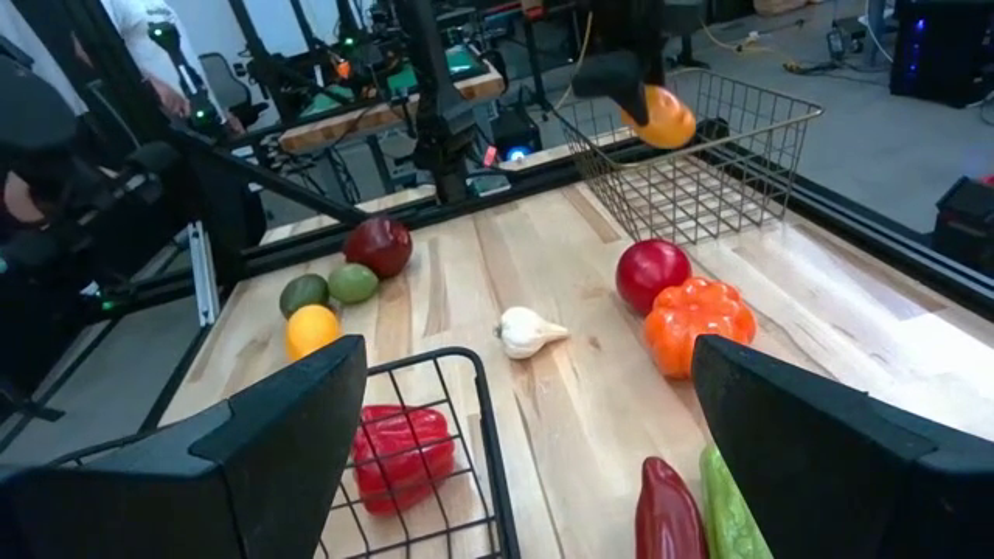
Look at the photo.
left/right distance from the fingertips to the red chili at <671, 530>
Tell me briefly. It comes to 8.5 centimeters right.
What side-to-side motion aligns the claw with the tomato at <654, 263>? Tell me briefly. I'd say 13.2 centimeters right.
Project the fingertip-to-garlic vector onto the approach axis: how long is it? Tell me briefly. 30.4 centimeters ahead.
Up-down offset from the TCP line to the red chili at <671, 530>, per the wrist camera? Tell me briefly. Should be 16.7 centimeters down.
